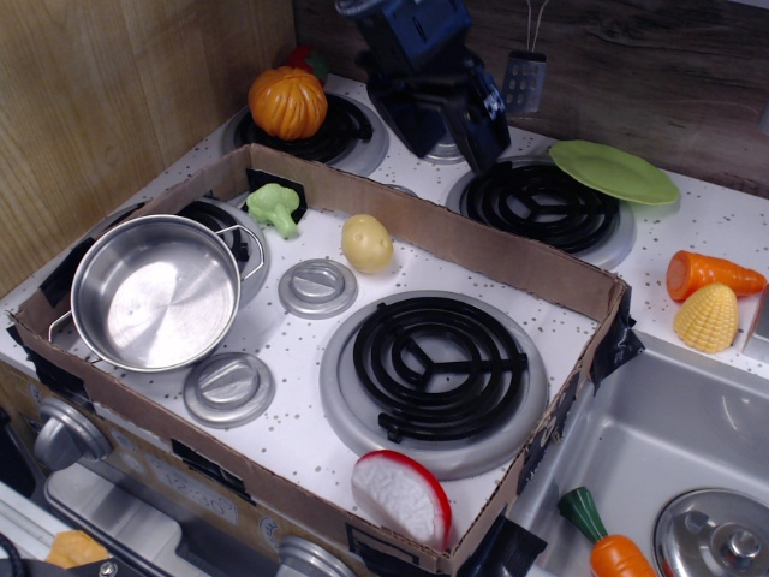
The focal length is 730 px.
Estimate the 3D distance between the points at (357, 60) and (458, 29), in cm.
6.6
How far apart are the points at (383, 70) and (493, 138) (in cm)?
6.8
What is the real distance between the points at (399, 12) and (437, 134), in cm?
9.8
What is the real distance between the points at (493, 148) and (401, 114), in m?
0.062
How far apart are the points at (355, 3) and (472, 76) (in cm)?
6.5
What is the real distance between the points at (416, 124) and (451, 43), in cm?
6.6
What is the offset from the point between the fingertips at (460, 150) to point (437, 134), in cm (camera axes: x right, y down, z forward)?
-1.2, -1.4, 2.0
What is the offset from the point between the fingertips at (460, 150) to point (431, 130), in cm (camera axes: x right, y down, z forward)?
-1.6, -1.5, 1.6
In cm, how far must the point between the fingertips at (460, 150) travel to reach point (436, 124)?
2.9
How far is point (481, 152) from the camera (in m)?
0.379
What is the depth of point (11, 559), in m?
0.261
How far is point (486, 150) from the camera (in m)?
0.389
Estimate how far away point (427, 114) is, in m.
0.431
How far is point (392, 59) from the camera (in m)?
0.372
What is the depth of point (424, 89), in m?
0.391
